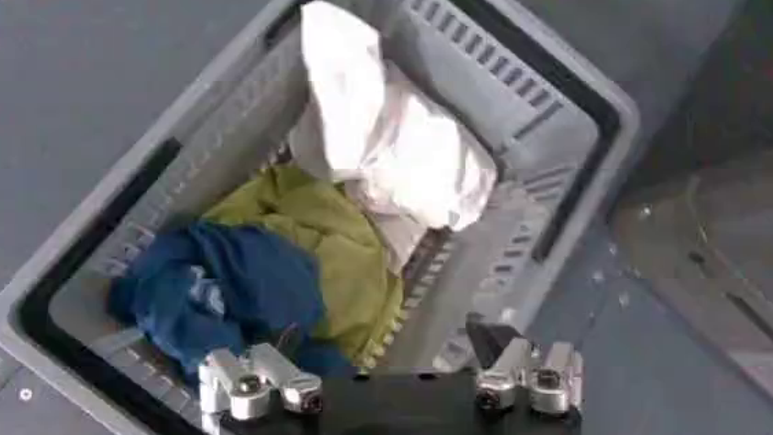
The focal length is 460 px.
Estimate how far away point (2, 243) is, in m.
0.46
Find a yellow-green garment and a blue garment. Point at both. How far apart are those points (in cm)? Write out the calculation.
Yellow-green garment: at (286, 202), depth ≈ 48.0 cm
Blue garment: at (218, 288), depth ≈ 37.3 cm
Offset across the image ≈ 8.6 cm
Depth offset = 48.0 - 37.3 = 10.7 cm
Total distance = sqrt(offset across the image^2 + depth offset^2) = sqrt(8.6^2 + 10.7^2) = 13.7 cm
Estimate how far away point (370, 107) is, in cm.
42.4
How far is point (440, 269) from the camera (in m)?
0.51
